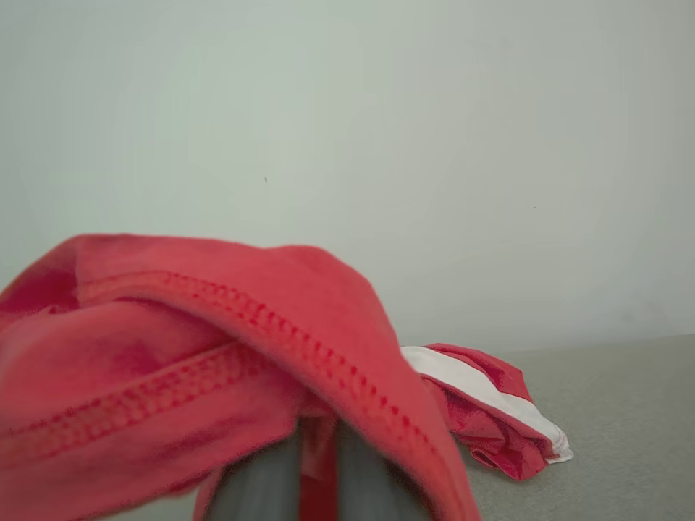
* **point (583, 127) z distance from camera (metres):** 0.74
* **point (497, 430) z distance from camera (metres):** 0.30
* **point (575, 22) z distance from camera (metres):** 0.68
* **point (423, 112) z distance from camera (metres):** 0.67
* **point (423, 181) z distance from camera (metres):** 0.70
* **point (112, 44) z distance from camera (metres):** 0.53
